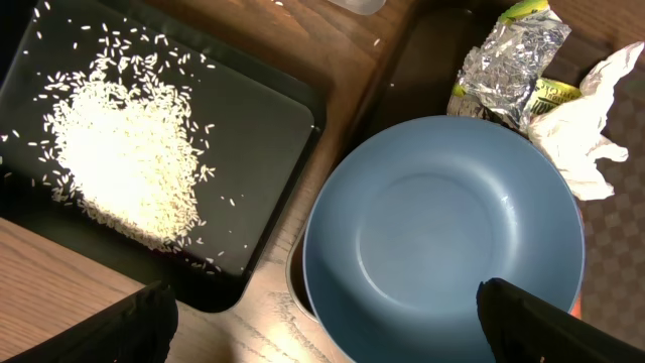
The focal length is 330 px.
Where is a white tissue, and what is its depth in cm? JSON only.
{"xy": [565, 130], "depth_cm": 24.4}
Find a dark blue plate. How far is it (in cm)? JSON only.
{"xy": [444, 213], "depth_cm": 27.7}
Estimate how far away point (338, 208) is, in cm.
25.5
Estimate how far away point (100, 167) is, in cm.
27.3
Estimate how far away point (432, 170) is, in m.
0.27
